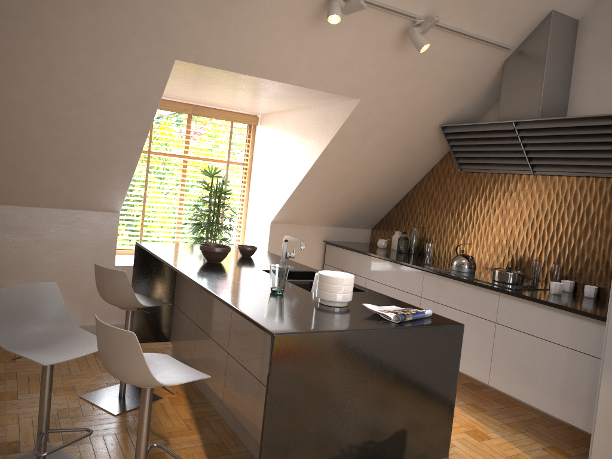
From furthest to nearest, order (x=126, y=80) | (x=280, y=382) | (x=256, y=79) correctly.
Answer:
(x=256, y=79) → (x=126, y=80) → (x=280, y=382)

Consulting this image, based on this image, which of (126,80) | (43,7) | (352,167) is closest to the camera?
(43,7)

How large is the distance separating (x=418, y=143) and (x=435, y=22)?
1422 millimetres

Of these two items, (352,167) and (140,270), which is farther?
(352,167)

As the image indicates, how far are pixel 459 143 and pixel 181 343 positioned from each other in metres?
2.80

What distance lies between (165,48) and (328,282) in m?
1.83

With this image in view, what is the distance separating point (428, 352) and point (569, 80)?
8.63 feet

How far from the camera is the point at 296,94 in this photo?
416cm

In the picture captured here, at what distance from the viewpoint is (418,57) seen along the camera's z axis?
12.7 ft

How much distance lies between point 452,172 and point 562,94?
1.26 meters

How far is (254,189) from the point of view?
5.71m

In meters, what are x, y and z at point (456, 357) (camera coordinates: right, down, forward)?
(0.70, 0.70, 2.47)

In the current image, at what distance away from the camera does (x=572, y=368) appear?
10.3ft

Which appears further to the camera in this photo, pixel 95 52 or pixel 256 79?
pixel 256 79

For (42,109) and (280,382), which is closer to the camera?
(280,382)

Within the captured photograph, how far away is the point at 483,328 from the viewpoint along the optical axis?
3732 mm

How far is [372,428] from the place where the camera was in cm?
225

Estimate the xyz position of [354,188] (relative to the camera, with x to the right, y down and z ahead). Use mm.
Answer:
(467, -179, 5140)

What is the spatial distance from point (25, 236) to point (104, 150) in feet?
3.49

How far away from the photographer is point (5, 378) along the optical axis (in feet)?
11.5

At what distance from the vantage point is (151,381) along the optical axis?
2.03 metres

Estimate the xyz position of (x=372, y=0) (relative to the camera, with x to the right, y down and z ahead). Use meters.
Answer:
(0.42, -1.30, 3.34)

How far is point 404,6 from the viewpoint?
11.3 feet
